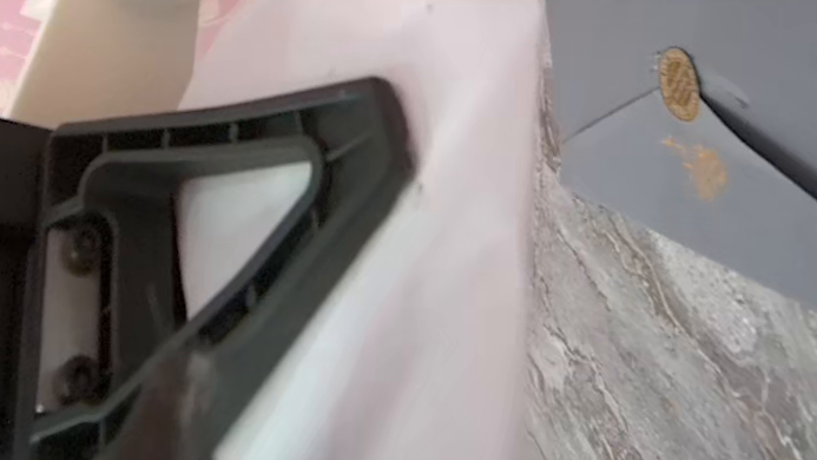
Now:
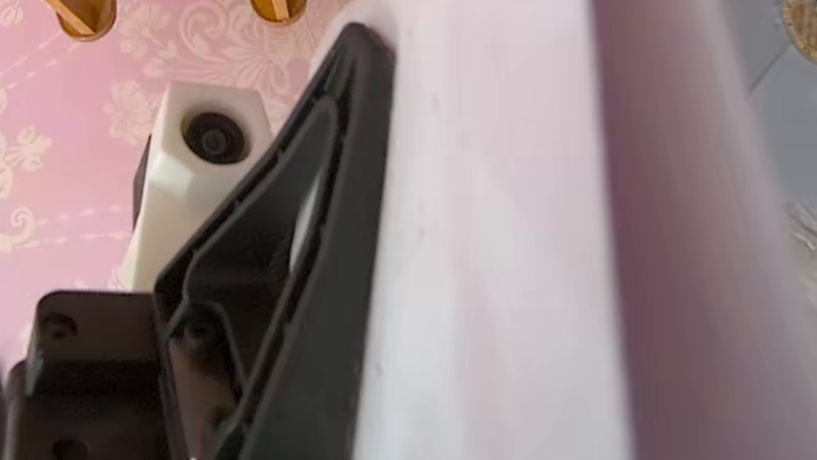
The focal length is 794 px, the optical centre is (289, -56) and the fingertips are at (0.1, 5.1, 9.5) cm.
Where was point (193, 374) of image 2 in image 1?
[66, 275]
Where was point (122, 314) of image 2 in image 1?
[3, 161]
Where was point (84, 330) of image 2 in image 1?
out of view
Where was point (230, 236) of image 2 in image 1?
[141, 165]
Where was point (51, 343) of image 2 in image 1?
out of view
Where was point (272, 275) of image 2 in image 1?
[170, 208]
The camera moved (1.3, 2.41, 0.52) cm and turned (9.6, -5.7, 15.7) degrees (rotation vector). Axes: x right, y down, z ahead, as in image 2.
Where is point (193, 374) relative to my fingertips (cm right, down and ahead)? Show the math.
In image 1: (66, 275)
Lens distortion: small
Corrected for the turn = (66, 275) rotated by (-9.6, 5.7, -15.7) degrees = (255, 478)
Parallax in y = 478 − 374 = 104 px
Pixels from centre = 478 − (-56) = 534 px
Depth = (focal length × move down − pixels from centre × move ahead) / parallax = (794 × 2.41 − 534 × 0.52) / 104 = (1913.54 − 277.68) / 104 = 1635.86 / 104 = 15.7 cm
Right of the camera ≈ -1.9 cm
Down from the camera ≈ 7.9 cm
Offset = (right, down, depth) − fingertips = (-1.9, 7.9, 15.7) − (0.1, 5.1, 9.5) = (-2.0, 2.8, 6.2) cm
Between the fingers? no
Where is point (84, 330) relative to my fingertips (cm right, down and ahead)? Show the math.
In image 1: out of view, so can't triangulate
Depth by eye ≈ 16.1 cm
Right of the camera ≈ -4.2 cm
Down from the camera ≈ 7.3 cm
Offset = (right, down, depth) − fingertips = (-4.2, 7.3, 16.1) − (0.1, 5.1, 9.5) = (-4.3, 2.2, 6.6) cm
Between the fingers? no
